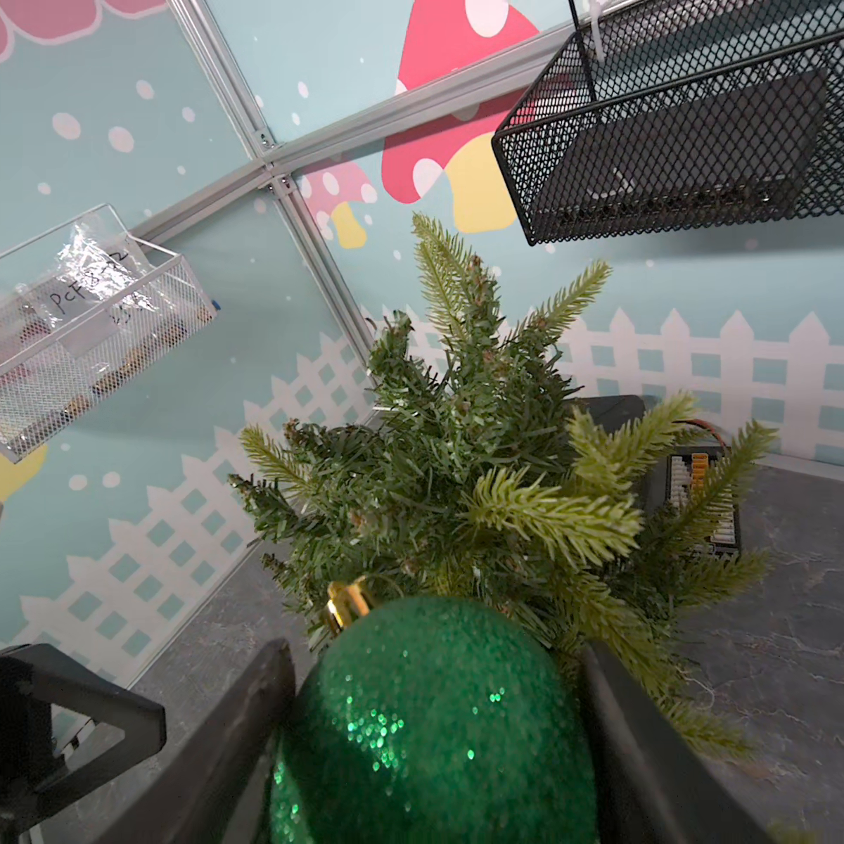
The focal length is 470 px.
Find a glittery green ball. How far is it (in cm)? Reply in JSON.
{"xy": [434, 740], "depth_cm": 6.8}
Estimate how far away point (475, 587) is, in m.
0.18
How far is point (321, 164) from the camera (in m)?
0.70
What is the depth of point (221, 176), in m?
0.71
